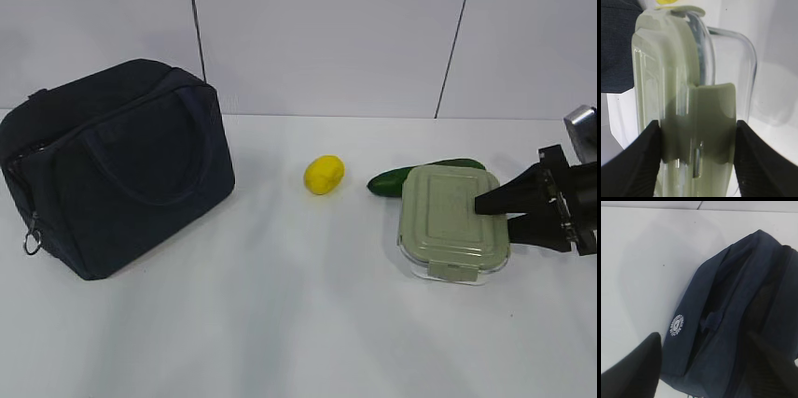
<question>Determine the distance from point (647, 60) to the lunch box at (686, 82). (in cm) A rough figure will do.</question>
<answer>Roughly 5 centimeters</answer>
<question>I'm wondering how far point (660, 53) is from point (733, 131). (in cm) A rough figure will do.</question>
<answer>Roughly 6 centimeters</answer>
<question>Say which is more distant from the camera: the lunch box at (686, 82) or point (643, 105).</question>
<answer>Point (643, 105)</answer>
<question>Who's farther from the camera here, point (708, 171) or point (760, 115)?</question>
<answer>Point (760, 115)</answer>
<question>Is point (660, 53) at a shallower depth than point (647, 60)? Yes or no?</question>
<answer>Yes</answer>
